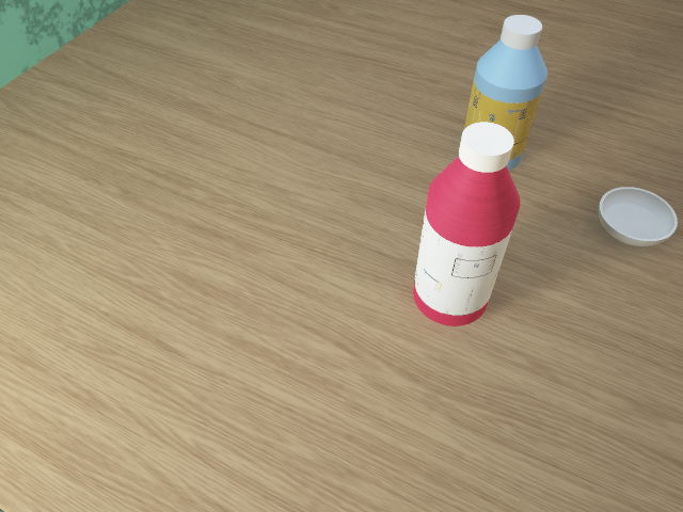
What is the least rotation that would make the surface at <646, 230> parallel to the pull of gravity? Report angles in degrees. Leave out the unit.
90
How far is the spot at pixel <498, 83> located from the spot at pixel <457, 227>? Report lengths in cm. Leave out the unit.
18.2
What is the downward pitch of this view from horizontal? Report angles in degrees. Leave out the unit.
51
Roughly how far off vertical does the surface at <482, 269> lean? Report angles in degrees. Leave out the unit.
0
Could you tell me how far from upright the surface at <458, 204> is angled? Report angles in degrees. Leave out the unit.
28
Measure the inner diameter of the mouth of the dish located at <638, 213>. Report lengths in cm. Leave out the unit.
5.8
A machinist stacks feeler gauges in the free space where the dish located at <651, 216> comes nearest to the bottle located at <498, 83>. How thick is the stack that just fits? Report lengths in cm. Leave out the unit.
8.3
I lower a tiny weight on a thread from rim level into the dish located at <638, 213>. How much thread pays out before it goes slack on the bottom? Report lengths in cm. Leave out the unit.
1.3
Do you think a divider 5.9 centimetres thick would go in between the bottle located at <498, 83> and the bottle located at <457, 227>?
yep
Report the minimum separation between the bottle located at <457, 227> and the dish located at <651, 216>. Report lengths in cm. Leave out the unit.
11.9
